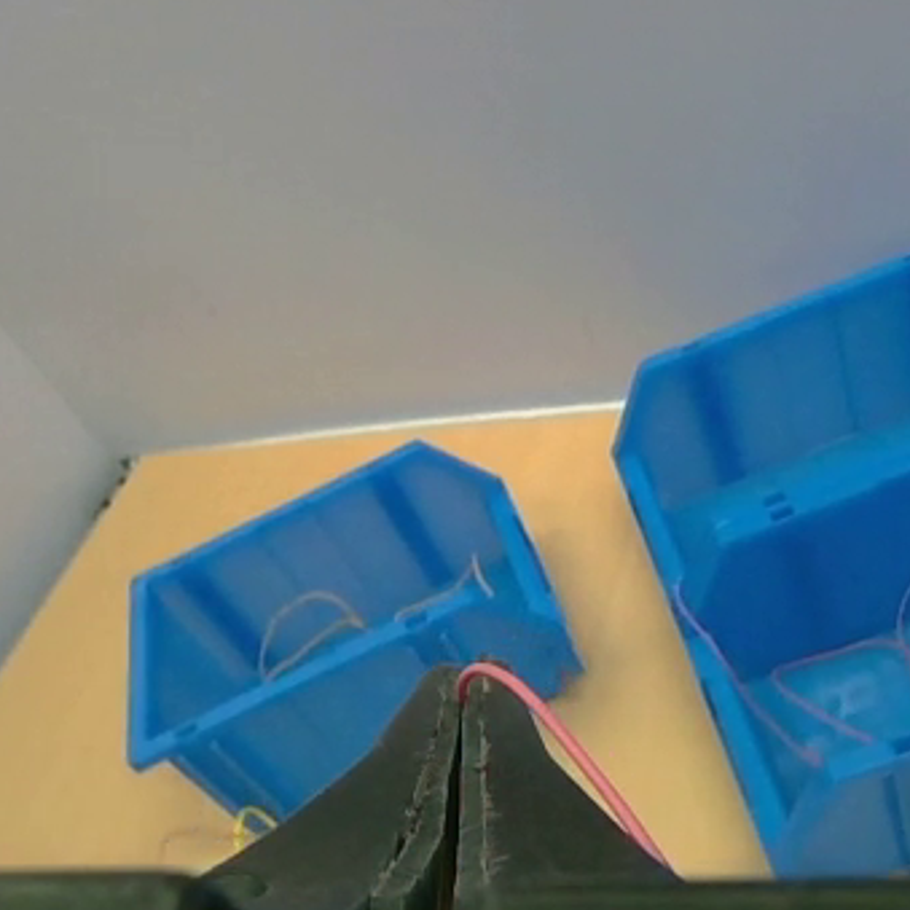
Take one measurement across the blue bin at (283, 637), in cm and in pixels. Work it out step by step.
Real size ≈ 24.9 cm
Edge pixels: (128, 729), (529, 547)
Size in the image = √((529 − 128)² + (729 − 547)²) = 440 px
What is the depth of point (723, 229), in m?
0.661
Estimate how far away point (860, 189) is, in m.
0.614
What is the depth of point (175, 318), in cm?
85.9
